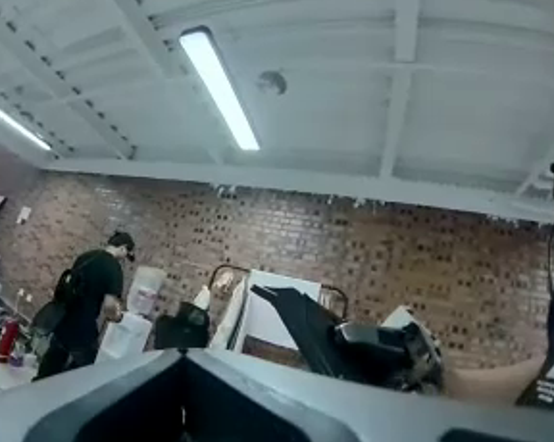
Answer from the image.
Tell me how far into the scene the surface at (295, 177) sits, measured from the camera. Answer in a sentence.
I'd say 2.98 m.
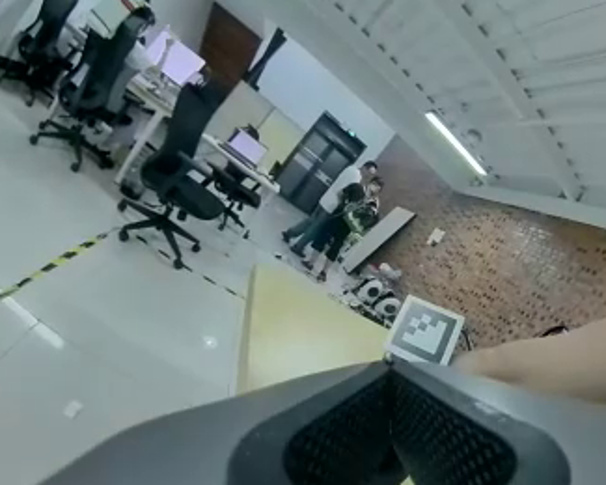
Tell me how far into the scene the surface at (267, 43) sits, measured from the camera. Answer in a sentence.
I'd say 5.20 m.
